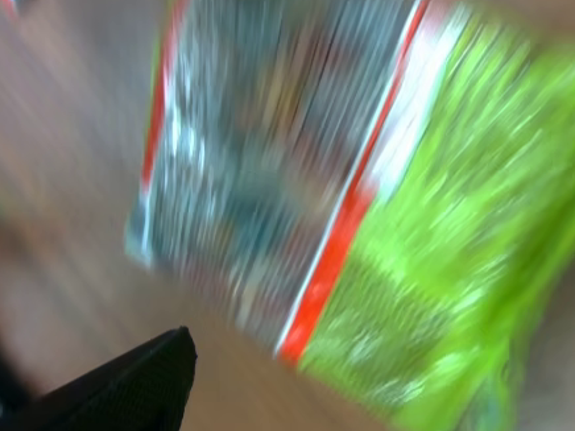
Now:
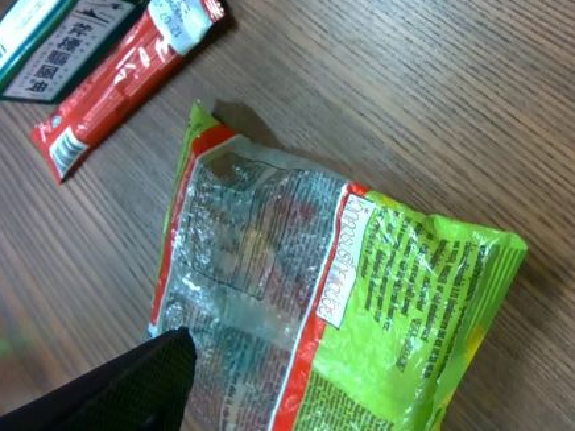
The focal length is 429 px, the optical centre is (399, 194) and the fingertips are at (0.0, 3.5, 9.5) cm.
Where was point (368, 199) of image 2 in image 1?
[446, 31]
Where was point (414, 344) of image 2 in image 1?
[496, 221]
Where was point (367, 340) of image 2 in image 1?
[429, 214]
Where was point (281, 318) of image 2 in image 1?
[313, 187]
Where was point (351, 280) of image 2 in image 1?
[410, 145]
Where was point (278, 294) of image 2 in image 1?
[311, 158]
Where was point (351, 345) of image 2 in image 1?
[406, 220]
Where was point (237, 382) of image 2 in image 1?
[254, 261]
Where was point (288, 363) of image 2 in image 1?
[319, 243]
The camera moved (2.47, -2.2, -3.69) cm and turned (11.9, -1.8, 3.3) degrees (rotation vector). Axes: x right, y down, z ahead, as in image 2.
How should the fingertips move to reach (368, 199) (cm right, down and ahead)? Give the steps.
In image 1: (446, 31)
Lens distortion: small
Corrected for the turn = (446, 31) rotated by (-11.9, 1.8, -3.3) degrees = (450, 124)
Shift in x = 450 - 368 = 82 px
Pixels from centre = 450 - 399 = 51 px
Depth = (focal length * move right - pixels from centre * move ahead) / shift = (429 * 2.47 - 51 * (-3.69)) / 82 = (1059.63 - (-188.19)) / 82 = 1247.82 / 82 = 15.2 cm
Right of the camera = (x - centre x) * depth / focal length = (368 - 399) * 15.2 / 429 = -1.1 cm
Down from the camera = (y - centre y) * depth / focal length = (199 - 194) * 15.2 / 429 = 0.2 cm
From the fingertips = (right, down, depth) - fingertips = (-1.1, 0.2, 15.2) - (0.0, 3.5, 9.5) = (-1.1, -3.3, 5.7) cm
Between the fingers? no
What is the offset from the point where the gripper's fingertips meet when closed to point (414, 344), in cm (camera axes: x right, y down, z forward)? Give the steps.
In image 1: (496, 221)
Lens distortion: small
Corrected for the turn = (496, 221) rotated by (-11.9, 1.8, -3.3) degrees = (518, 307)
Shift in x = 518 - 414 = 104 px
Pixels from centre = 518 - 399 = 119 px
Depth = (focal length * move right - pixels from centre * move ahead) / shift = (429 * 2.47 - 119 * (-3.69)) / 104 = (1059.63 - (-439.11)) / 104 = 1498.74 / 104 = 14.4 cm
Right of the camera = (x - centre x) * depth / focal length = (414 - 399) * 14.4 / 429 = 0.5 cm
Down from the camera = (y - centre y) * depth / focal length = (344 - 194) * 14.4 / 429 = 5.0 cm
From the fingertips = (right, down, depth) - fingertips = (0.5, 5.0, 14.4) - (0.0, 3.5, 9.5) = (0.5, 1.5, 4.9) cm
Between the fingers? no
